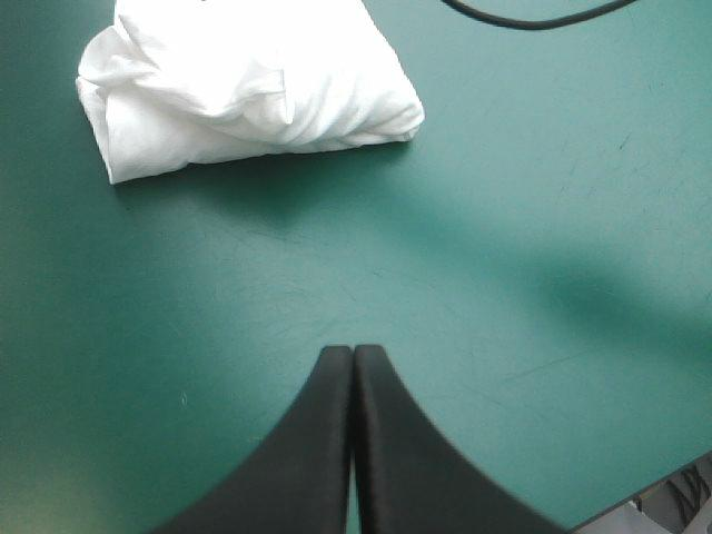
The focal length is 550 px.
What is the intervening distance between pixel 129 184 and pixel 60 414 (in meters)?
0.16

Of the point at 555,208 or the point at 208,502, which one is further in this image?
the point at 555,208

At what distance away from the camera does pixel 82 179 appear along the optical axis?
39.1cm

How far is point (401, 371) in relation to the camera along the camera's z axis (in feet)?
1.20

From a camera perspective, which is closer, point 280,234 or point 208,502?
point 208,502

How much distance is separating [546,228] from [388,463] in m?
0.37

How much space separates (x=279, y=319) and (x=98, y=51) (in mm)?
222

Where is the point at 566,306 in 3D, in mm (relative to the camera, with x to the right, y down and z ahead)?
(153, 48, 393)

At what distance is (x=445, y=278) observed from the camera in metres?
0.39

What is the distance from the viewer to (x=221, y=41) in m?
0.35

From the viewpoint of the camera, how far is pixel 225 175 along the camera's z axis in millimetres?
401

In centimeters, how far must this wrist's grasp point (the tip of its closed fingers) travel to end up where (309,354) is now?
24.7

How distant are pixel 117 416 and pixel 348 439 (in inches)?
11.45

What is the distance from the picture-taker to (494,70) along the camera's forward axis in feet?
1.51

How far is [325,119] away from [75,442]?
25.1 centimetres

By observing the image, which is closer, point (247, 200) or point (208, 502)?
point (208, 502)

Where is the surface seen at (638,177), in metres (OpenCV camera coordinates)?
(0.226, -0.049, 0.438)

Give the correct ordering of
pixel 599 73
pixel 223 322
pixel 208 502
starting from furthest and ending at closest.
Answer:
pixel 599 73, pixel 223 322, pixel 208 502

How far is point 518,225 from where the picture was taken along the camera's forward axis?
1.353 ft

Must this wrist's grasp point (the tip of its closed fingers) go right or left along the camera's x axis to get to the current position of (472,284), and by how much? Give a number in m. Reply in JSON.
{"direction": "right", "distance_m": 0.084}

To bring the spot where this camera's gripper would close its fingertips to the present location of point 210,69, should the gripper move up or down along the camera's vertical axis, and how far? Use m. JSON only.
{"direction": "up", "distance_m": 0.138}

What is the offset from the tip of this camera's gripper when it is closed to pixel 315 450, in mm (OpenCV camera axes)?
(-7, -2, -43)

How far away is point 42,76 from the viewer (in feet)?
1.37

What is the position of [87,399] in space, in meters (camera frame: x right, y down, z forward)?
(-0.161, 0.098, 0.338)

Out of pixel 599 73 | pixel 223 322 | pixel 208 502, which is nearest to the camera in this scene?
pixel 208 502

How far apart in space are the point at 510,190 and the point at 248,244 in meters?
0.20

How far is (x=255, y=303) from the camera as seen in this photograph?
0.37 meters
